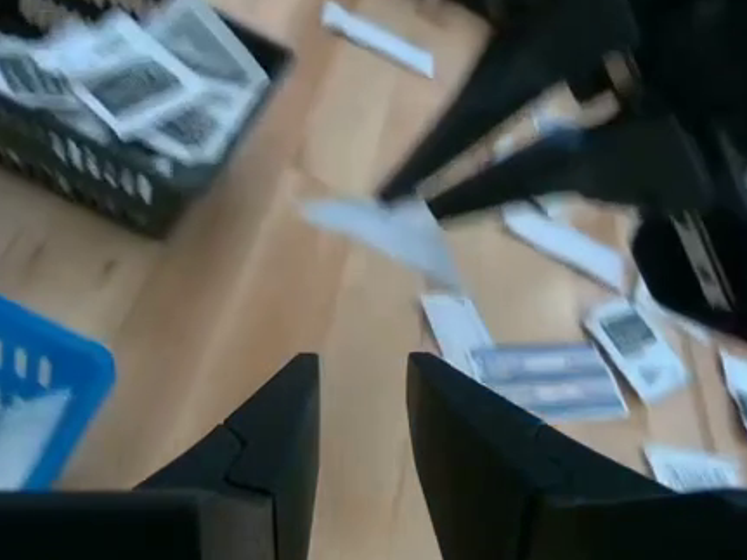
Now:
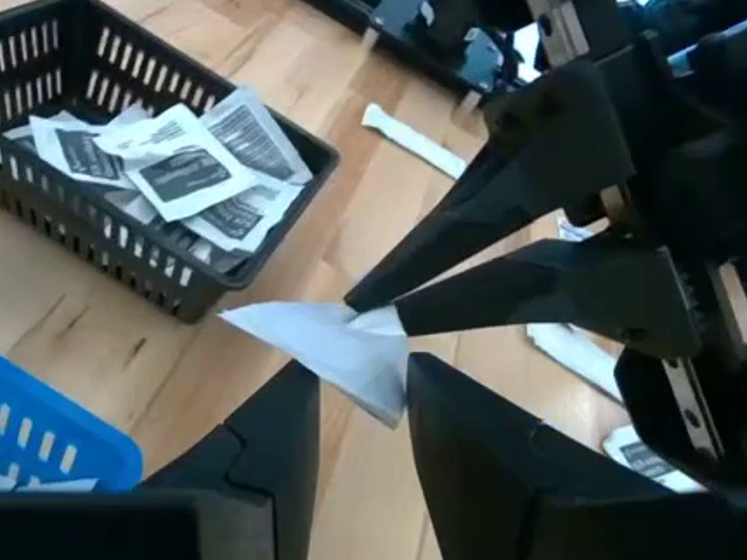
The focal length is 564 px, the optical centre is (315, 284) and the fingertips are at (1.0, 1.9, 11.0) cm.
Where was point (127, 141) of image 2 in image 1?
[68, 56]
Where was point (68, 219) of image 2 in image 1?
[20, 146]
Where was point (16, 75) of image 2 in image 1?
out of view
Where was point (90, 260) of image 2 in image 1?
[48, 186]
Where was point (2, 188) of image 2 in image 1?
out of view
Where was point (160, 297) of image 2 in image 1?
[124, 217]
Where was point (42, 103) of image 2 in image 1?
out of view
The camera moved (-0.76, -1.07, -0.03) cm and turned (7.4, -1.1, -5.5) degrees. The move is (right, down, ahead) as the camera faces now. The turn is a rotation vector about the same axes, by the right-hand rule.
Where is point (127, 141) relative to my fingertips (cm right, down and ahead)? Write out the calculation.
Match in image 1: (68, 56)
Lens distortion: small, but the point shifts too little to triangulate reliably
Estimated depth: about 24.9 cm
Right of the camera = (x - centre x) * depth / focal length = (127 - 315) * 24.9 / 564 = -8.3 cm
Down from the camera = (y - centre y) * depth / focal length = (141 - 284) * 24.9 / 564 = -6.3 cm
From the fingertips = (right, down, depth) - fingertips = (-8.3, -6.3, 24.9) - (1.0, 1.9, 11.0) = (-9.3, -8.2, 13.9) cm
Would closing now pinch that exact spot? no
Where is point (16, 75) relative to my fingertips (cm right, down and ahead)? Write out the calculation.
Match in image 1: out of view, so can't triangulate
Estimated depth: about 25.8 cm
Right of the camera: about -13.9 cm
Down from the camera: about -9.7 cm
From the fingertips = (right, down, depth) - fingertips = (-13.9, -9.7, 25.8) - (1.0, 1.9, 11.0) = (-14.9, -11.6, 14.8) cm
Would closing now pinch that exact spot? no
